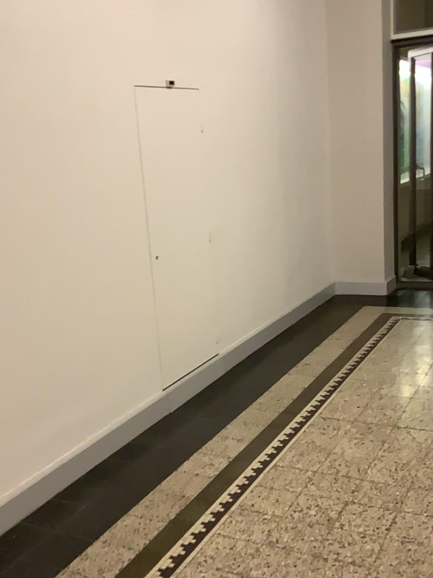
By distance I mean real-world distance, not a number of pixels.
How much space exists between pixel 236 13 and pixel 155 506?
316cm

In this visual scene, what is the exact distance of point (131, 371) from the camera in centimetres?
367

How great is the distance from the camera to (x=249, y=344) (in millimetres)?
4912

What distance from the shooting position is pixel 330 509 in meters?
2.80

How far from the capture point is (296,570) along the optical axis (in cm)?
242

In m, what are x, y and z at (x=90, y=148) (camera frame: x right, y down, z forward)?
(-0.58, -0.65, 3.30)

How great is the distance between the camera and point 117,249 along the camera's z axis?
11.6 ft

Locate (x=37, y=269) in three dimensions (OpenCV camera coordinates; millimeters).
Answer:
(-755, -80, 2996)

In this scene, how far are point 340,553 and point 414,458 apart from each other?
32.8 inches

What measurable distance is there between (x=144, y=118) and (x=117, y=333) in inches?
44.1

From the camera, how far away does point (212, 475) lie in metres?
3.15

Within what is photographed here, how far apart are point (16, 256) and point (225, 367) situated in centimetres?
200

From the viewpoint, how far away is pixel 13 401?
288 cm

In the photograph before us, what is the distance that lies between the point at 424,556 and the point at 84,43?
2518mm

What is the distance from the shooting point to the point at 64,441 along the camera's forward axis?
3.22 meters

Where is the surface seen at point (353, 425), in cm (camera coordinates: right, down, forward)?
(69, 68, 359)

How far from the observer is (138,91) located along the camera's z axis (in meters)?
3.62
